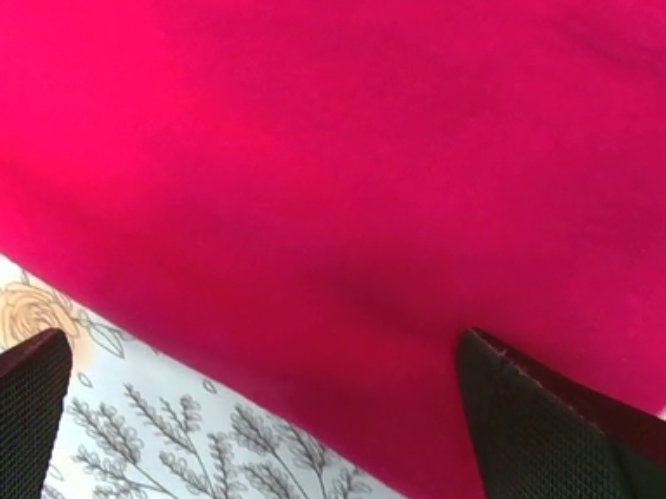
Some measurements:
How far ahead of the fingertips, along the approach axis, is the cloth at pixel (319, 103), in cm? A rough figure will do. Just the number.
4
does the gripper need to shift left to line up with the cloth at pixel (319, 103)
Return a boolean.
False
